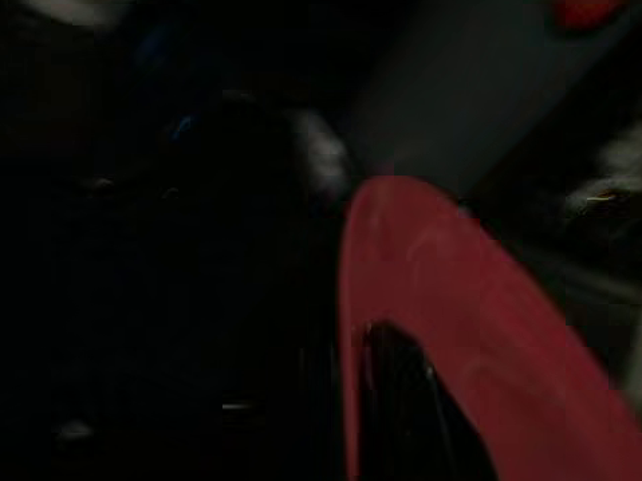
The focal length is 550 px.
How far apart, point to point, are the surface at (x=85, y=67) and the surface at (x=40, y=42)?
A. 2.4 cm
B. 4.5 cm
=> A.
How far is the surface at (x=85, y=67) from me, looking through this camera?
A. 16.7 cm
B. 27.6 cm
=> B.
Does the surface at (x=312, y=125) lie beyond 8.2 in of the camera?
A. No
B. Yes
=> B.
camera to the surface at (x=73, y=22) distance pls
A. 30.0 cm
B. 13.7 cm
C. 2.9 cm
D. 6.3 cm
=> A.
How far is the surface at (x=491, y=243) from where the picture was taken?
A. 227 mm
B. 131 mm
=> A.
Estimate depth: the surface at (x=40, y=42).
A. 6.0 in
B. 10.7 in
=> B.
